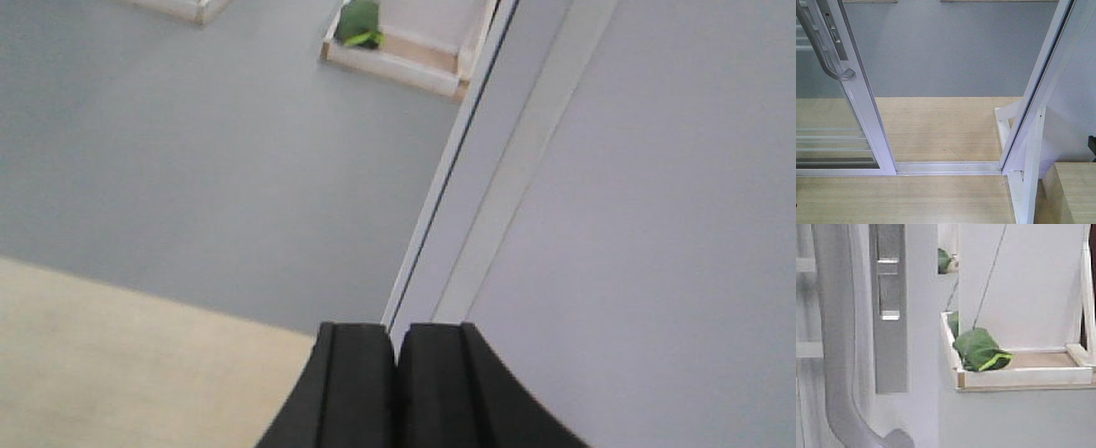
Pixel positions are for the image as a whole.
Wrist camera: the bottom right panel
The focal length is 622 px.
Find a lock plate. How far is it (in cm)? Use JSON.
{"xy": [889, 272], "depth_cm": 46.8}
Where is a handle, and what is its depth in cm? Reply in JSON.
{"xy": [836, 379], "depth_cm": 44.9}
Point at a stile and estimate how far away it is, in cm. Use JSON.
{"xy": [920, 442], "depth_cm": 53.0}
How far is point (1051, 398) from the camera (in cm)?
259.7
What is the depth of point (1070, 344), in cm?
295.6
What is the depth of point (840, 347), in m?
0.445
